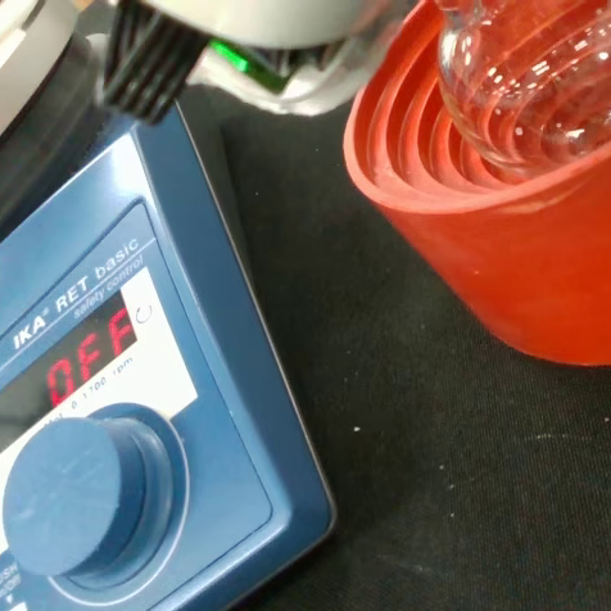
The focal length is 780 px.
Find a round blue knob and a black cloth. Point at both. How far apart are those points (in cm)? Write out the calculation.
Round blue knob: pixel (76, 487), depth ≈ 15.2 cm
Black cloth: pixel (507, 481), depth ≈ 15.2 cm
Offset in the image plane ≈ 8.3 cm
Depth offset = 15.2 - 15.2 = 0.0 cm
Total distance = √(offset in the image plane² + depth offset²) = √(8.3² + 0.0²) = 8.3 cm
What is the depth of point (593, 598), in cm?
12.9
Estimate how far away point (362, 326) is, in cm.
20.7
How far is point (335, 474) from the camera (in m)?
0.181
